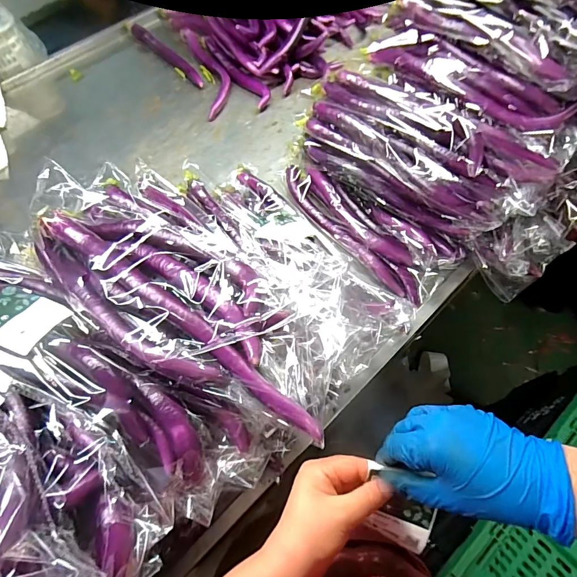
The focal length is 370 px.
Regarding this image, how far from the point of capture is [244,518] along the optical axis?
1.494ft

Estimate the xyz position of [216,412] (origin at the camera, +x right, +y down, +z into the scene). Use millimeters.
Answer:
(-69, 118, 351)

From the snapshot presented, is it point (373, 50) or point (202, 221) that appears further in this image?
point (373, 50)

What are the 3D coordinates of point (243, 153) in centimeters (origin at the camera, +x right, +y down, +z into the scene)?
(-9.3, -27.7, 75.7)

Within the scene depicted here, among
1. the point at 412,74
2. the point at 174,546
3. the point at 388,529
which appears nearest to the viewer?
the point at 388,529

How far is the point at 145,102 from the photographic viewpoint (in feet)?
2.77

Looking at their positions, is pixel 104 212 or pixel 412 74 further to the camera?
pixel 412 74

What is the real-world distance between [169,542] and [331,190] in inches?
21.96

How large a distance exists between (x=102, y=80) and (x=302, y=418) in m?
0.95

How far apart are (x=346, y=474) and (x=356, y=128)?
486 millimetres

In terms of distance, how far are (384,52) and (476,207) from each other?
1.130 ft

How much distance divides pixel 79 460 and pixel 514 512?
325mm

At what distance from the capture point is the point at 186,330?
0.34m

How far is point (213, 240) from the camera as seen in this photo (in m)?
0.48

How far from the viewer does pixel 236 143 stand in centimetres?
77.1

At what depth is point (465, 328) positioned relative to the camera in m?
1.38

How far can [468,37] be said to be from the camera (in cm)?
56.7

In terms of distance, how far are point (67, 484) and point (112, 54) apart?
1.02 metres

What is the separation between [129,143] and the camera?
2.507ft

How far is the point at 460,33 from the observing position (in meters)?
0.57

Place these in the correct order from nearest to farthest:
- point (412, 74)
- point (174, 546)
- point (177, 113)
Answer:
point (174, 546), point (412, 74), point (177, 113)

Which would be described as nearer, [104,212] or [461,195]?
[104,212]

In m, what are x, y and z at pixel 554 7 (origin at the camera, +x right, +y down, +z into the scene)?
(0.364, -0.384, 0.502)
